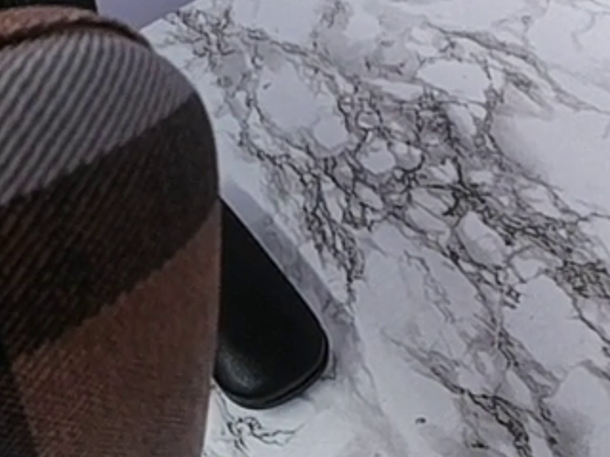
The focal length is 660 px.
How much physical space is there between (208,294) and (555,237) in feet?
1.052

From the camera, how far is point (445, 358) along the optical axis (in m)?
0.332

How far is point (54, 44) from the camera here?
0.208 ft

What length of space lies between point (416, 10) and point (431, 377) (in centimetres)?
32.7

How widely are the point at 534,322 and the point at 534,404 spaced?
47 millimetres

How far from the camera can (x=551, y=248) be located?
361mm

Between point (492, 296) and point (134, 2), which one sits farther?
point (134, 2)

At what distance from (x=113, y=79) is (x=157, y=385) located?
0.127ft

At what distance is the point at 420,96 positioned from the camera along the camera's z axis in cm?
46.0

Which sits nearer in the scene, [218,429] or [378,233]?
[218,429]

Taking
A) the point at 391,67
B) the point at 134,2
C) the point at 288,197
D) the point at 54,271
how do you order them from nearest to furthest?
the point at 54,271 → the point at 288,197 → the point at 391,67 → the point at 134,2

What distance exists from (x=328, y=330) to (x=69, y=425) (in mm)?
290

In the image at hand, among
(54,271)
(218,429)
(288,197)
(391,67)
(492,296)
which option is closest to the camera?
(54,271)

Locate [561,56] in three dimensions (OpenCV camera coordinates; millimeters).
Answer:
(196, -128, 463)

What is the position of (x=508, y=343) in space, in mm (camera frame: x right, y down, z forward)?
(107, 59, 330)

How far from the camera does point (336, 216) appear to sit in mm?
403

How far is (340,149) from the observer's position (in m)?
0.441

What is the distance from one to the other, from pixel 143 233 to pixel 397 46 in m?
0.462

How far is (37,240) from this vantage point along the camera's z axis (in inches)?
2.31

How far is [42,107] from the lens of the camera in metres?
0.059

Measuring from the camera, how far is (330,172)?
428mm

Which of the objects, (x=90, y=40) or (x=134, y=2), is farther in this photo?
(x=134, y=2)

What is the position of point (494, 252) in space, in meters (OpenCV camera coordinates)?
(0.109, 0.013, 0.367)
